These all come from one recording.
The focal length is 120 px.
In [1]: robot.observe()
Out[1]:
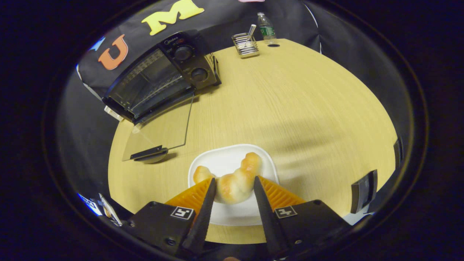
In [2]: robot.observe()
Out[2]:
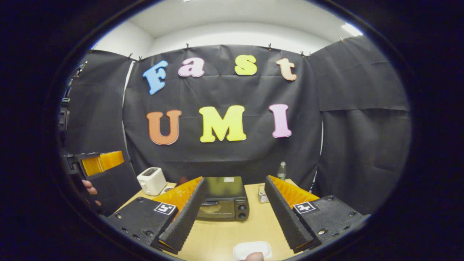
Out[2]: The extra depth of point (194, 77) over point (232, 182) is 32 centimetres.
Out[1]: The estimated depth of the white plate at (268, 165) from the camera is 15 centimetres.
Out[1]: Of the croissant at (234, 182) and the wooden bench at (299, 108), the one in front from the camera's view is the croissant.
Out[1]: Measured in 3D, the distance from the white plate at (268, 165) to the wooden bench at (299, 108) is 13 centimetres.
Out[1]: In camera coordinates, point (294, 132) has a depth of 17 centimetres.
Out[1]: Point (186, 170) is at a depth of 20 centimetres.
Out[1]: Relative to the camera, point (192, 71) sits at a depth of 23 centimetres.
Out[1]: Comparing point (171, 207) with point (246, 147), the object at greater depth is point (246, 147).
